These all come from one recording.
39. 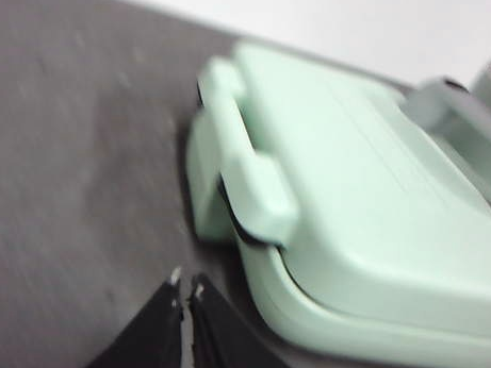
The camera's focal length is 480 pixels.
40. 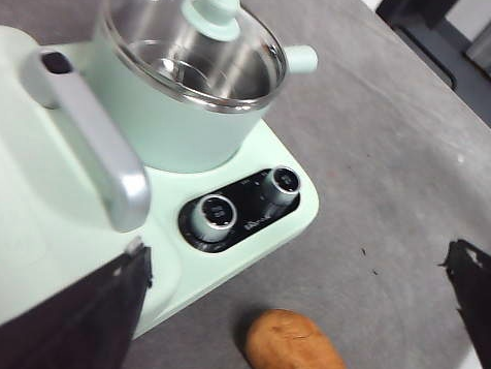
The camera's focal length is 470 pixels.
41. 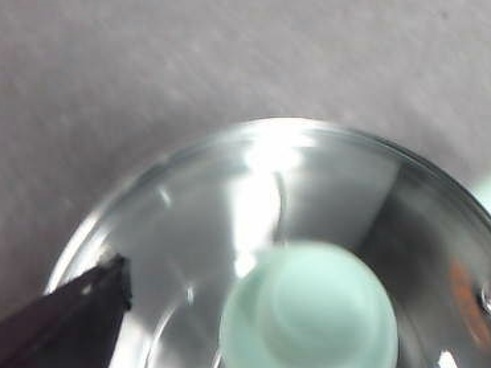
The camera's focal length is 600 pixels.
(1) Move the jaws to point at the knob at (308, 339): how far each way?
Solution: 0.4 cm to the left, 2.8 cm down
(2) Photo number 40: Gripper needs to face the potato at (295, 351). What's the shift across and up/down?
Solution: 0.5 cm to the left, 21.2 cm down
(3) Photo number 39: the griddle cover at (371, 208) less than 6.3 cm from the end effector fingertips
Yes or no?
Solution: No
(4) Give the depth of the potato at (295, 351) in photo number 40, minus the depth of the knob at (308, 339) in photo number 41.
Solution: 22.6 cm
